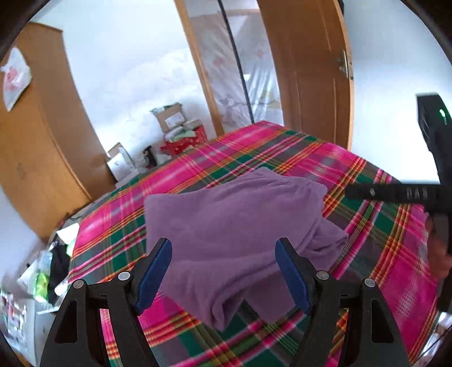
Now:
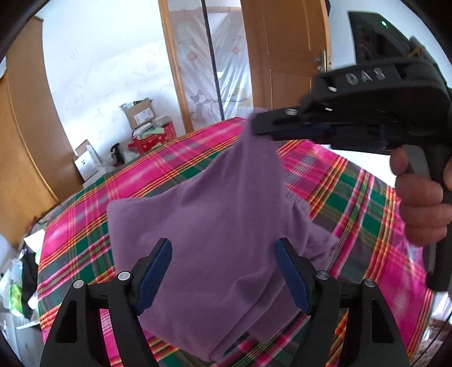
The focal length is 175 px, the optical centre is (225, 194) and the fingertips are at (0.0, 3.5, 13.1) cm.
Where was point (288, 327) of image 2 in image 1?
[294, 314]
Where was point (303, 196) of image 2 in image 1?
[319, 195]
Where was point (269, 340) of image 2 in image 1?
[276, 324]
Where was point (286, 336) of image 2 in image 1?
[291, 322]
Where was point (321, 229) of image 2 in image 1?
[331, 223]
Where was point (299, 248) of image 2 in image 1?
[304, 239]
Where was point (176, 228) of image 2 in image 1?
[204, 221]
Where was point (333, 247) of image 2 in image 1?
[342, 241]
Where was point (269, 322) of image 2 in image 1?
[276, 303]
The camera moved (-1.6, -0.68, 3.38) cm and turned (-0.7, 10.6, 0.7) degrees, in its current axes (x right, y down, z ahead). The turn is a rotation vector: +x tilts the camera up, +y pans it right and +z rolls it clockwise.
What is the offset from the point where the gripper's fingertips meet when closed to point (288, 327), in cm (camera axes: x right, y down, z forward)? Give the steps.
Match in image 1: (294, 314)
Lens distortion: large, but it mostly cancels out here
With the camera's turn undone = (294, 314) rotated by (0.7, -10.6, -0.7) degrees = (260, 304)
Disparity in x = 260 - 288 = -28 px
Pixels from centre = 260 - 225 = 35 px
Depth = (focal length * move right - pixels from centre * move ahead) / disparity = (175 * (-1.6) - 35 * 3.38) / (-28) = (-280 - 118.3) / (-28) = -398.3 / (-28) = 14.2 cm
Right of the camera ~ 7.0 cm
Down from the camera ~ 14.8 cm
From the fingertips = (right, down, depth) - fingertips = (7.0, 14.8, 14.2) - (0.0, 3.5, 13.1) = (7.0, 11.3, 1.1) cm
Between the fingers? no
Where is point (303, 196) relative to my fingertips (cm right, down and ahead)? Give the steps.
Match in image 1: (319, 195)
Lens distortion: too large to triangulate
Estimated depth ~ 27.7 cm
Right of the camera ~ 13.4 cm
Down from the camera ~ 0.3 cm
From the fingertips = (right, down, depth) - fingertips = (13.4, 0.3, 27.7) - (0.0, 3.5, 13.1) = (13.4, -3.2, 14.6) cm
Between the fingers? no
